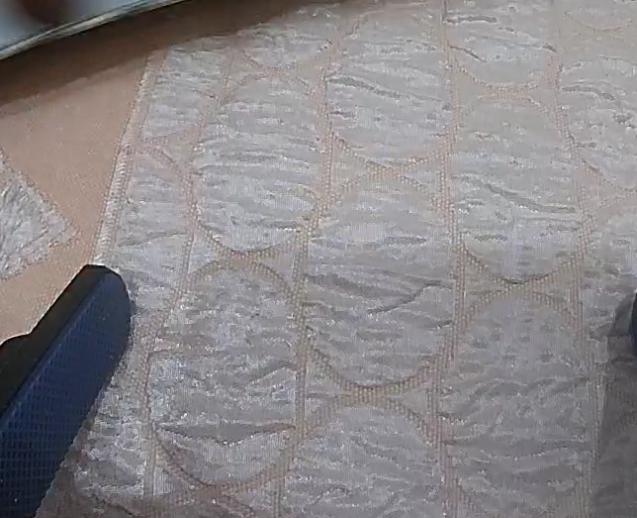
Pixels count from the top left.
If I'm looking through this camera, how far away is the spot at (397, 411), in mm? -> ~109 millimetres
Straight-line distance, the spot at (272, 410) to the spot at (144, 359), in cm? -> ~2.7 centimetres
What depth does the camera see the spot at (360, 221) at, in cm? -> ~12.4 centimetres
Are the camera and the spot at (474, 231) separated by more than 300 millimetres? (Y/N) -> N
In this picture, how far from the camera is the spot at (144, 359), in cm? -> ~11.7 centimetres
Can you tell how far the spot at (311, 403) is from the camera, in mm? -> ~111 millimetres
